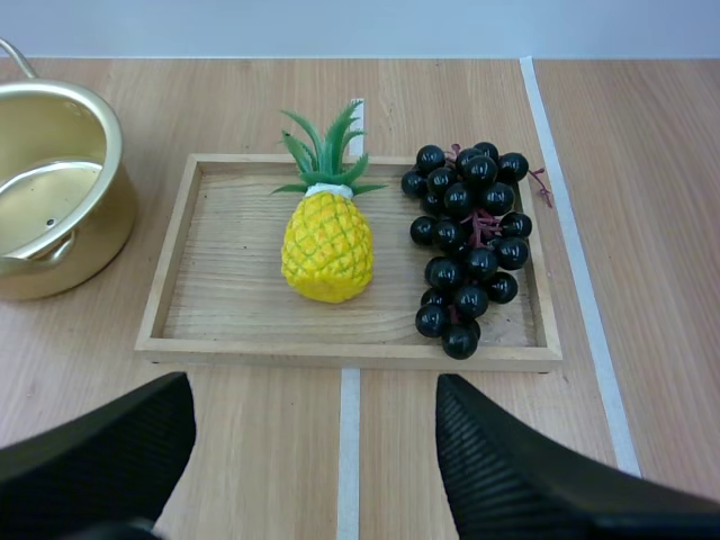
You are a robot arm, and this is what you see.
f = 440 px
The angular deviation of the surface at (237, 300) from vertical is 90 degrees.
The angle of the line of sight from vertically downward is 28 degrees.
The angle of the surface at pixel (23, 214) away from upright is 83 degrees.
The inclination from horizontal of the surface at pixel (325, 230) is 4 degrees.
